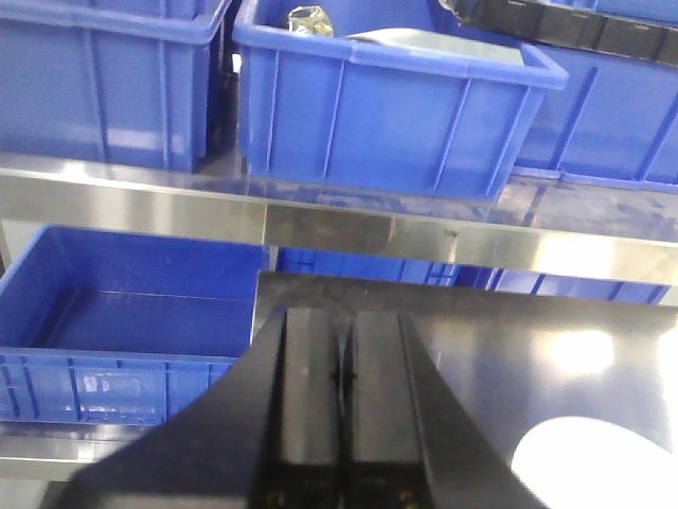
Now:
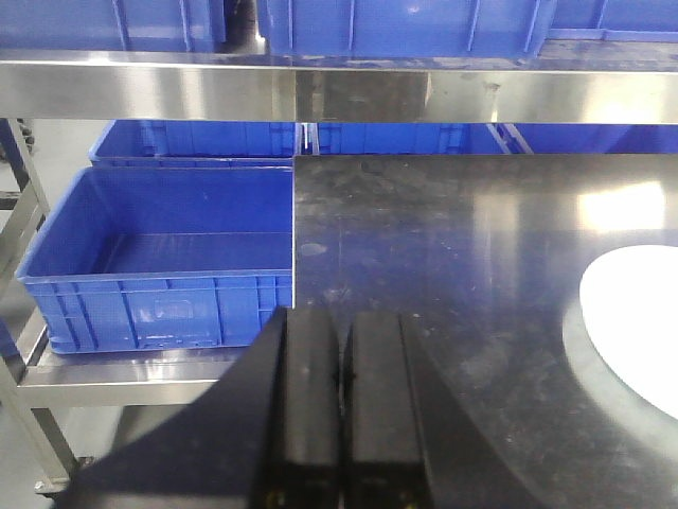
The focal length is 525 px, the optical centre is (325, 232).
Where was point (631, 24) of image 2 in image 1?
[587, 168]
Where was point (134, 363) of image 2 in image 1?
[73, 437]
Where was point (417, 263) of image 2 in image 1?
hidden
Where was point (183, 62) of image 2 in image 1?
[159, 183]
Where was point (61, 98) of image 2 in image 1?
[32, 203]
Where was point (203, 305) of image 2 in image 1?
[152, 384]
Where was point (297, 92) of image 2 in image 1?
[267, 220]
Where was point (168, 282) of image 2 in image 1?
[119, 362]
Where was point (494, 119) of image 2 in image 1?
[451, 259]
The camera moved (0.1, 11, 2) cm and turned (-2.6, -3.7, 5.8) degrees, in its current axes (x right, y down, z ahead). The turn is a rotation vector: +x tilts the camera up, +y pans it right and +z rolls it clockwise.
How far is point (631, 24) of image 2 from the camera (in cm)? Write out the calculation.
Match in image 1: (587, 168)
Lens distortion: small
With the camera's turn undone = (587, 168) rotated by (2.6, 3.7, -5.8) degrees = (624, 112)
Disparity in y = 112 − 24 = 88 px
Pixels from centre = 112 − 232 = -120 px
Depth = (focal length × move down − pixels from centre × move ahead) / disparity = (525 × 11 − (-120) × 2) / 88 = (5775 − (-240)) / 88 = 6015 / 88 = 68.4 cm
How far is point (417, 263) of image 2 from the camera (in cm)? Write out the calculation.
Match in image 1: hidden, so can't triangulate
Depth by eye ≈ 45.2 cm
